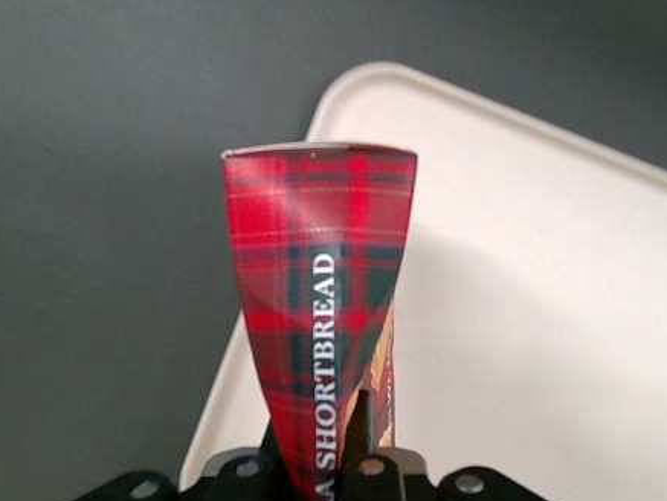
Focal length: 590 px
Q: Distance of the red cookie box @ x=321, y=294 from the lens, in centimetres?
A: 11.1
Q: Which sits further from the lens, the surface at x=254, y=480 or the surface at x=640, y=38?
A: surface at x=640, y=38
Q: Check if the surface at x=6, y=8 is closer to camera than the surface at x=360, y=268.
A: Nope
Q: Along the viewing direction, how far away is the surface at x=377, y=391, in centimetres?
A: 15.1
Q: Estimate, in the real 3D scene, the distance from the surface at x=360, y=268 to the red cookie box @ x=321, y=294. Measure in centimetres.
A: 0.9
Q: How far does the surface at x=302, y=298 lie from the point of view of this shot, in centimetres?
A: 11.2
